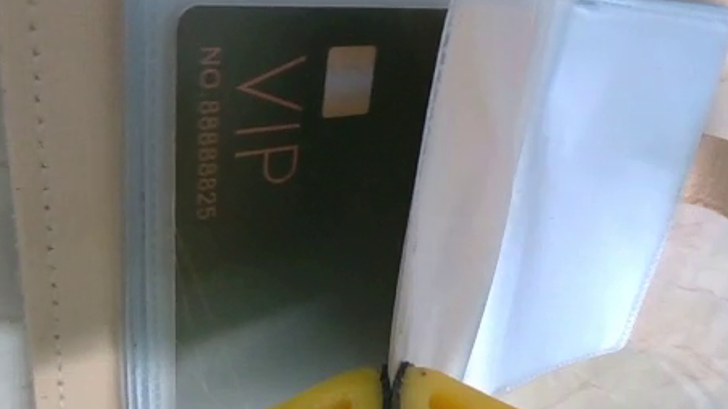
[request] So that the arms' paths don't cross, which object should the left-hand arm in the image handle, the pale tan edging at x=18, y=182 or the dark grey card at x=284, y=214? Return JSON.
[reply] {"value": "the pale tan edging"}
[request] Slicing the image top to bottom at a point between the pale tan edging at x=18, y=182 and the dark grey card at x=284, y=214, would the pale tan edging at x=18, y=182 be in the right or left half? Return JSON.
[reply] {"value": "left"}
